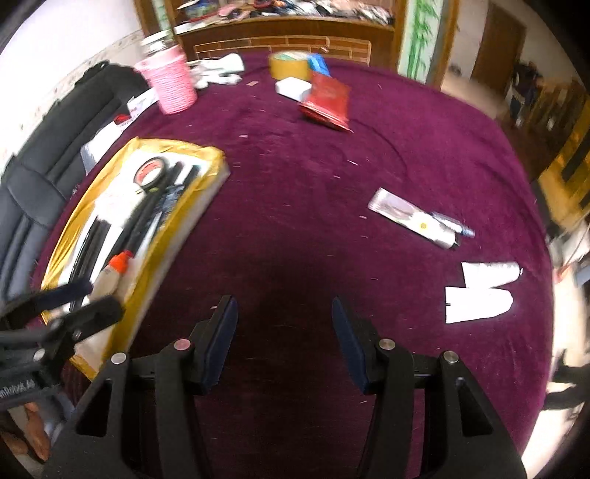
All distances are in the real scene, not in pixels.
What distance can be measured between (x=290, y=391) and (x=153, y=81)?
0.52 meters

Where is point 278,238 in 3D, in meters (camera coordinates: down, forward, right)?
(-0.003, 0.232, -0.005)

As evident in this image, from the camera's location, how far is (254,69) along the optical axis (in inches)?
16.99

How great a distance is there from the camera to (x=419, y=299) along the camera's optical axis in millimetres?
192

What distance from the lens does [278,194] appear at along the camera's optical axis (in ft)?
0.85

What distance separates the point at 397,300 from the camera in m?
0.19

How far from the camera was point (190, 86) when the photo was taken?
34.9cm

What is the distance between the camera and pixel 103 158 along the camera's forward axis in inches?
13.36

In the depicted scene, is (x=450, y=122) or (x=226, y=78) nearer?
(x=450, y=122)

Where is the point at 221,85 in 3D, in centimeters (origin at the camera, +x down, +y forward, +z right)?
(-35.9, 41.7, -14.1)

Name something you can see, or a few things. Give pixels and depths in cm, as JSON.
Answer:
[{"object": "pen", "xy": [452, 225], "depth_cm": 21.7}, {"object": "pink cup", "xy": [172, 87], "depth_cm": 31.8}, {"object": "red pouch", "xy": [328, 100], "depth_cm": 30.7}, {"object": "white block", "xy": [291, 88], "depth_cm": 34.6}, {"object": "flat foil packet", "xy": [409, 217], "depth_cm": 22.3}, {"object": "yellow tape", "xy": [288, 65], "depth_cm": 37.3}]

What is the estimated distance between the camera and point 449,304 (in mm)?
184

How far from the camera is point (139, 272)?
0.17m

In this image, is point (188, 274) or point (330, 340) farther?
point (188, 274)

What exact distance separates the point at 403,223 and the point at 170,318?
0.872 ft

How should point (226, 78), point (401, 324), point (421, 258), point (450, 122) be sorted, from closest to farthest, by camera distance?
point (401, 324)
point (421, 258)
point (450, 122)
point (226, 78)

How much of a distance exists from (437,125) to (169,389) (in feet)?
1.66

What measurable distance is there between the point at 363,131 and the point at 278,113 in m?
0.14
